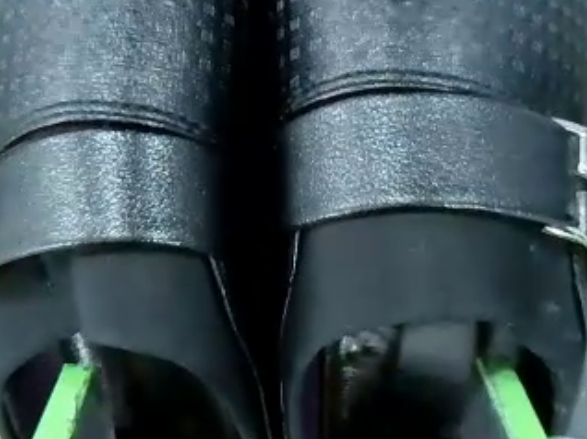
**Question:** Distance of the point at (351, 275) from the lens?
**Answer:** Approximately 10.7 cm.

**Question:** Depth of the point at (425, 214) from the viewer?
**Answer:** Approximately 10.4 cm.

**Question:** Camera distance of the point at (148, 48)?
**Answer:** Approximately 11.7 cm.

**Question:** how far apart the point at (425, 214) and the point at (148, 48)
**Answer:** Approximately 5.7 cm.

**Question:** Measure how far the point at (440, 249) and the point at (410, 52) are from each other.
**Answer:** Approximately 3.5 cm.

